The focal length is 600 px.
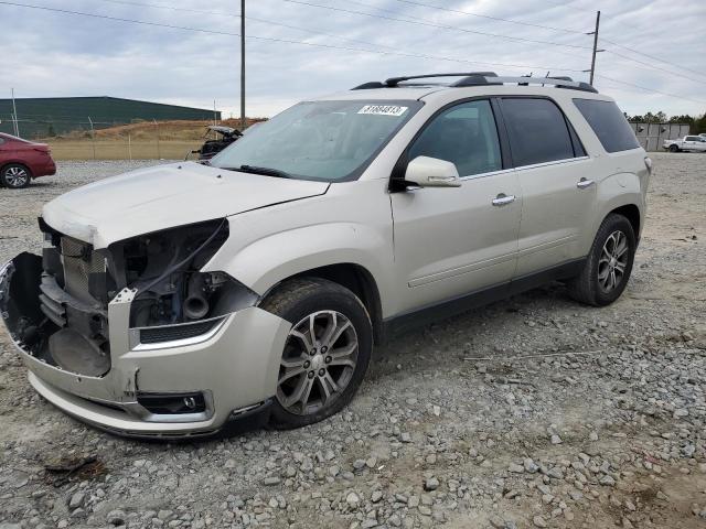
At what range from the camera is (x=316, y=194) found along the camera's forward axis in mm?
3113

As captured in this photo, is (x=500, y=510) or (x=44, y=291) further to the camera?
(x=44, y=291)

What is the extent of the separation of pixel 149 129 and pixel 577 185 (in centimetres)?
5078

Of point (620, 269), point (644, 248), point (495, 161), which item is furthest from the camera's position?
point (644, 248)

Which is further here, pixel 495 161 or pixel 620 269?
pixel 620 269

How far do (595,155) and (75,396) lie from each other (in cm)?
407

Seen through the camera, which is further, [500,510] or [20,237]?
[20,237]

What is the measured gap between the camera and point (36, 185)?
48.1ft

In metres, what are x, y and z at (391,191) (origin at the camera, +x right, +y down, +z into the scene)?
(0.21, -0.41, 3.36)

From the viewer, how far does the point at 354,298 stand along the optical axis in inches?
125

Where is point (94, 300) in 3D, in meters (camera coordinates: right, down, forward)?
(-1.29, 0.18, 3.00)

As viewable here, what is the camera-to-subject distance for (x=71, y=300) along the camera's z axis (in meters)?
3.07

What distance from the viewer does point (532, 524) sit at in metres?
2.49

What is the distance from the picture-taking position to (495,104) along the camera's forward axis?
4.13 meters

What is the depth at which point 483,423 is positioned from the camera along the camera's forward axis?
3.27m

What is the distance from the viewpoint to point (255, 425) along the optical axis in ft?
9.59

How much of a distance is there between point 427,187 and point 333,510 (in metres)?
1.85

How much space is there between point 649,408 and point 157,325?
2773 millimetres

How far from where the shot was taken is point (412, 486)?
2.72m

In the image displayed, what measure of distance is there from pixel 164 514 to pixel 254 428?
0.57 m

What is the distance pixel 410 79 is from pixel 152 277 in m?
2.71

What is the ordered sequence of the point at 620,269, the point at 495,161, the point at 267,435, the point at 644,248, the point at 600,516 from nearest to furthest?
the point at 600,516
the point at 267,435
the point at 495,161
the point at 620,269
the point at 644,248

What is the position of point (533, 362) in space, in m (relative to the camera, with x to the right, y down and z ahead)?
(1.24, 0.67, 4.11)
